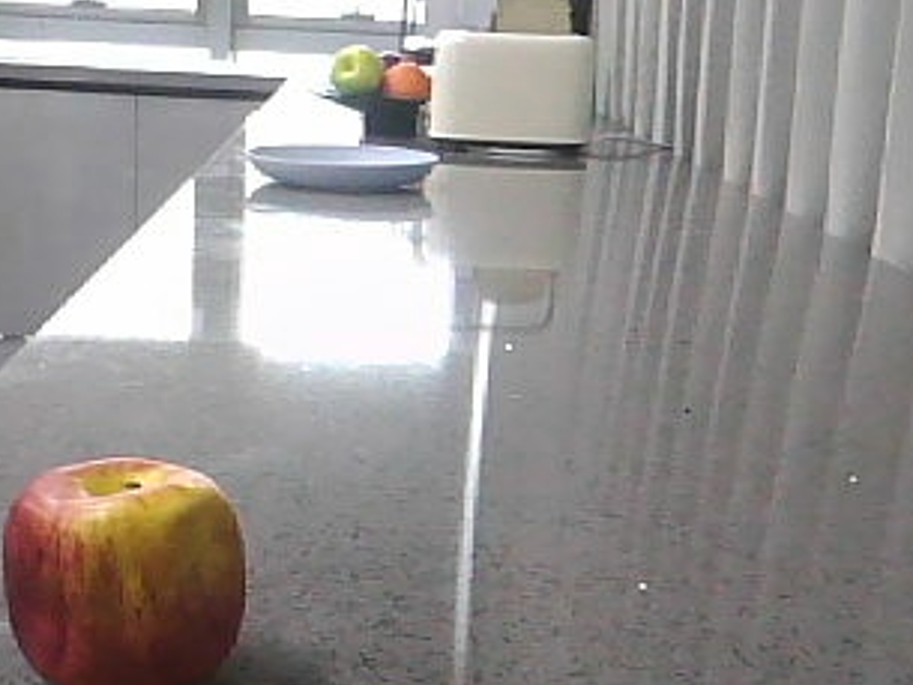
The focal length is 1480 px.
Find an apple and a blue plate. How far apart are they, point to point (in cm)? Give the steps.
Apple: pixel (127, 581), depth: about 41.5 cm
Blue plate: pixel (342, 166), depth: about 162.6 cm
Offset in the image plane: about 33.9 cm
Depth offset = 162.6 - 41.5 = 121.1 cm
Distance = sqrt(offset in the image plane^2 + depth offset^2) = sqrt(33.9^2 + 121.1^2) = 125.8 cm
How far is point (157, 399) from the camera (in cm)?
76.3
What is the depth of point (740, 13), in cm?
181.6
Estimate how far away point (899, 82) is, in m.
1.270
